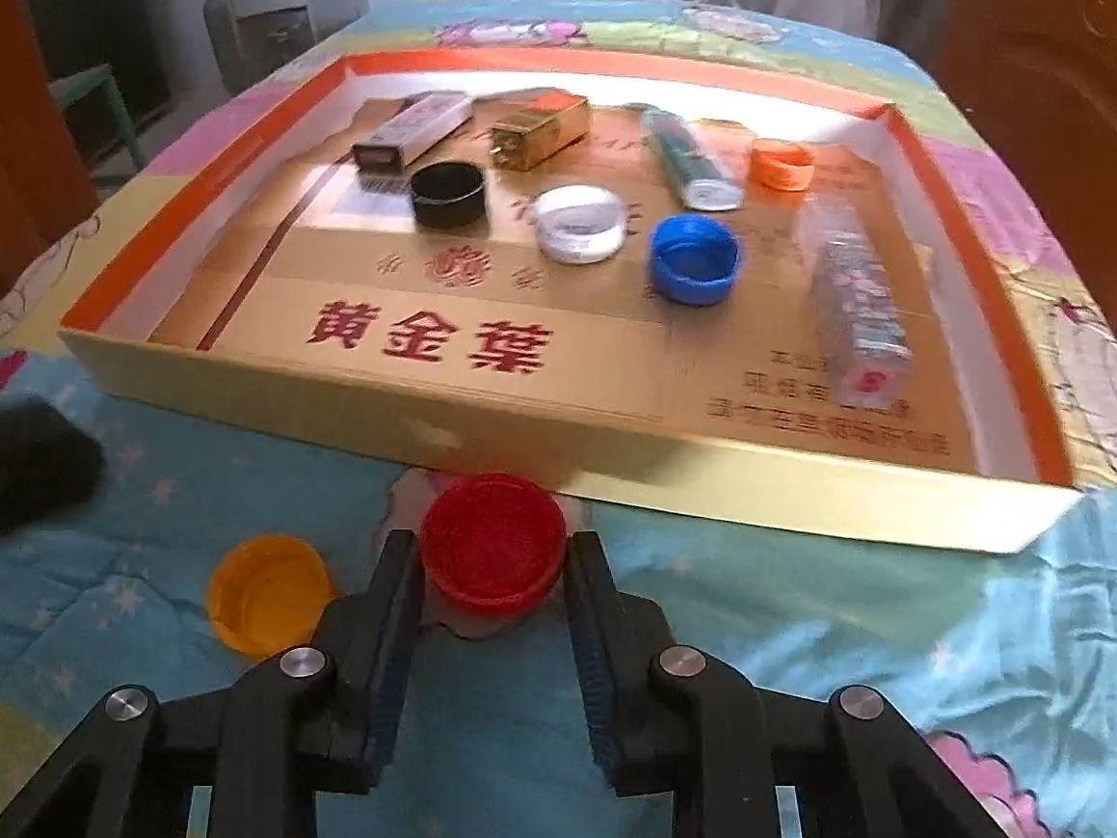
If you measured straight from the red cap at (495,536) to the white cap at (581,223) with a ruler, what would you get (mm)? Answer: 110 millimeters.
Find the distance between the cartoon-print cloth and the camera. (Unit: mm) Answer: 124 millimeters.
From this photo, how wide is the white cap at (581,223) (mm)? Answer: 30 millimeters.
Find the real distance, not the image one, between the cartoon-print cloth at (35,628) and the blue cap at (693,254). (Unit: mm) Answer: 236 millimeters.
Work out whether the blue cap at (693,254) or the red cap at (495,536) is the more distant one. Answer: The blue cap.
Depth reading at the white cap at (581,223) (mm)? Answer: 187 millimeters.
